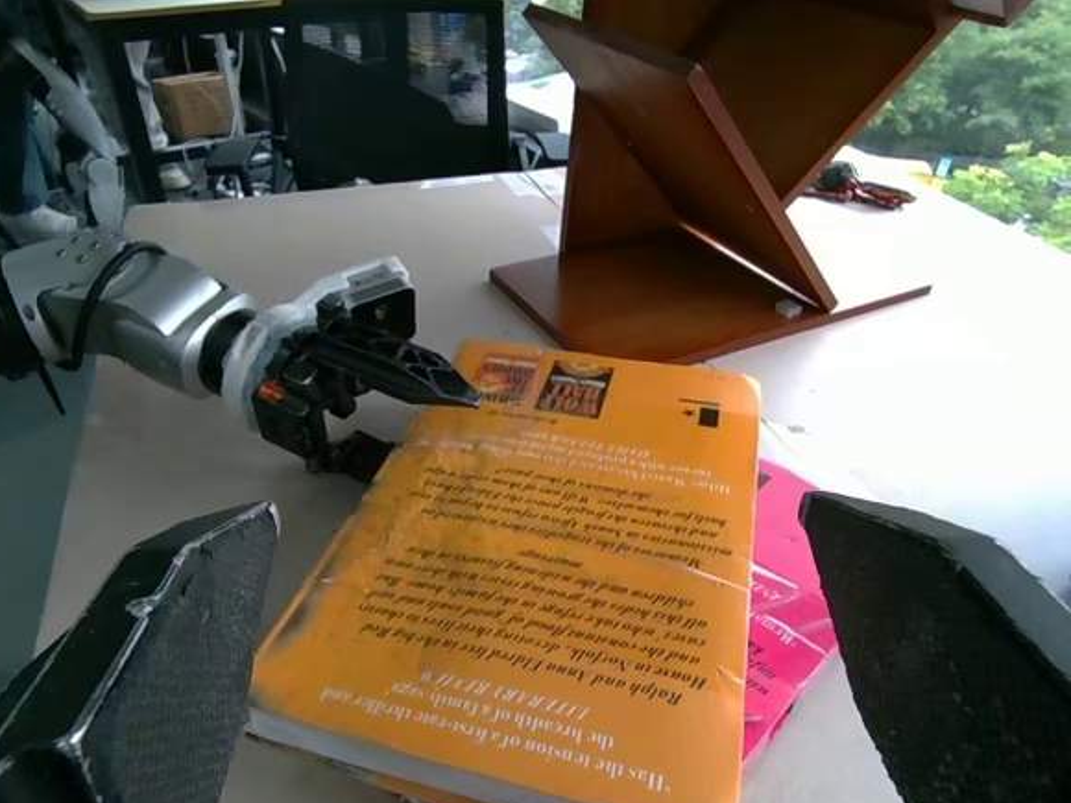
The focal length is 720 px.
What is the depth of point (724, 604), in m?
0.223
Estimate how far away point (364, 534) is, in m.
0.260
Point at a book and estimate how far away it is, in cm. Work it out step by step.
Position in the image: (514, 635)
Opposite edges: (318, 568), (747, 621)
Apparent size = sqrt((747 - 318)^2 + (621 - 568)^2) = 432 px
True size: about 14.0 cm
Distance = focal length * true size / apparent size = 720 * 14.0 / 432 = 23.3 cm
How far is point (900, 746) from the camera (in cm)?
7.7
